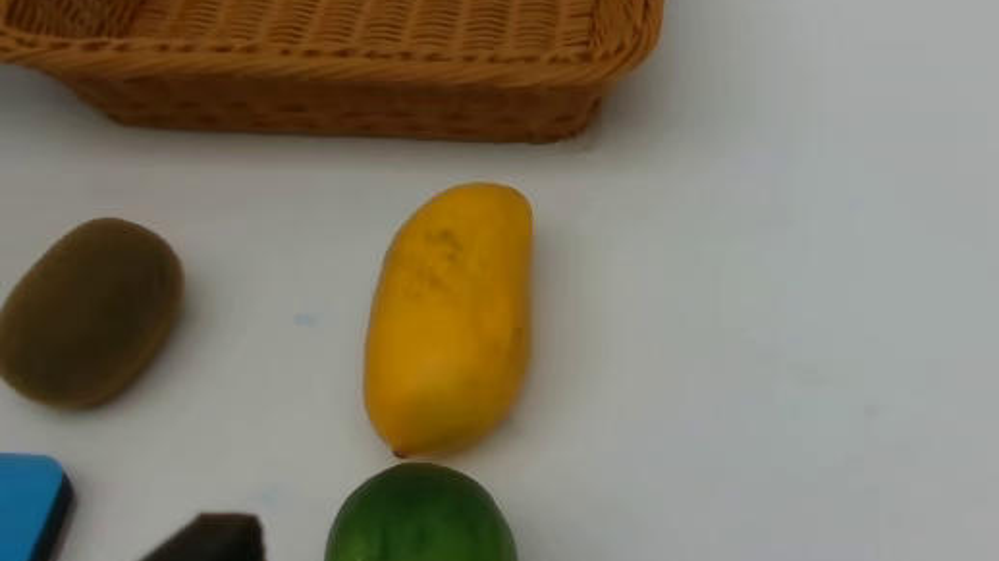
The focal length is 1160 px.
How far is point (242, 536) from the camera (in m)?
0.110
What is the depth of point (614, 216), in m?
0.502
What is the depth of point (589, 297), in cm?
47.4
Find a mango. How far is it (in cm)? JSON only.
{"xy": [448, 313], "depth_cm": 40.6}
